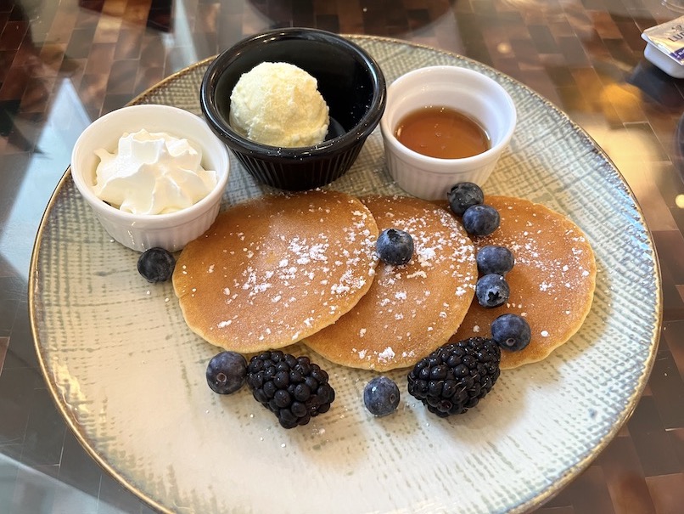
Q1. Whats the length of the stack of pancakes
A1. 19.1 cm

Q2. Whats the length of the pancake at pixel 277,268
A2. 9.6 cm

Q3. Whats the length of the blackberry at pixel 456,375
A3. 3.9 cm

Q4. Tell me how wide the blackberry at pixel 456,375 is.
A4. 2.8 cm

